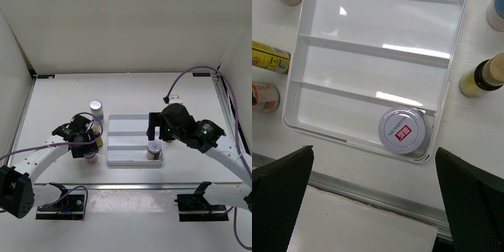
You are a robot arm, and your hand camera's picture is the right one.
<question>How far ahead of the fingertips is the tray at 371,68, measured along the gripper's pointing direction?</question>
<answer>9.2 inches or so.</answer>
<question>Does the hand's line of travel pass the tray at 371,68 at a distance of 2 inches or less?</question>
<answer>no</answer>
